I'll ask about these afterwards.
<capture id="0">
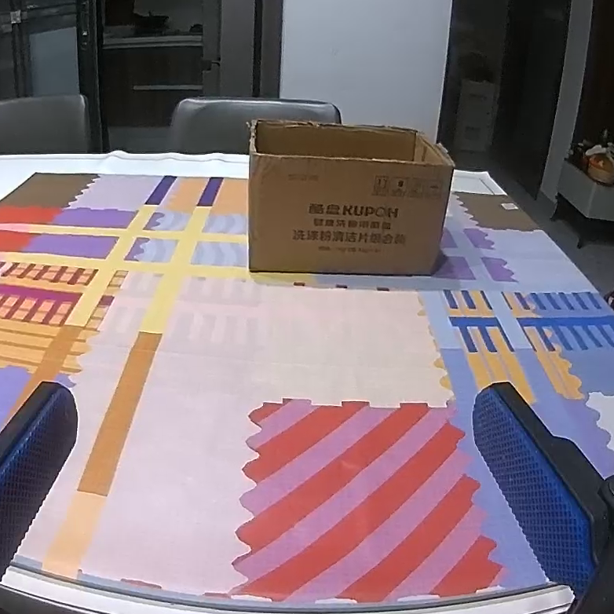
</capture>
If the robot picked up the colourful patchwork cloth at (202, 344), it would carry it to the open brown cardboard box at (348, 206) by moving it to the right in the frame.
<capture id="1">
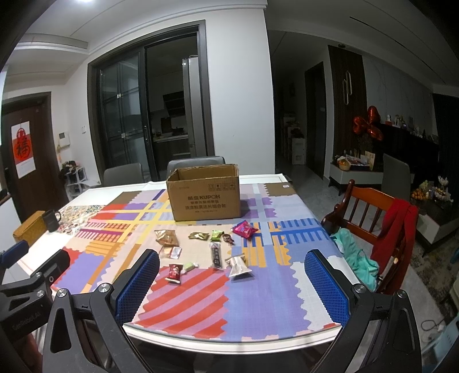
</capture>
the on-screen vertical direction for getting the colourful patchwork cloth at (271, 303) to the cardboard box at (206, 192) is up
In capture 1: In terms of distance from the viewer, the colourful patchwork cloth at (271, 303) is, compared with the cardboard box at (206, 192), closer.
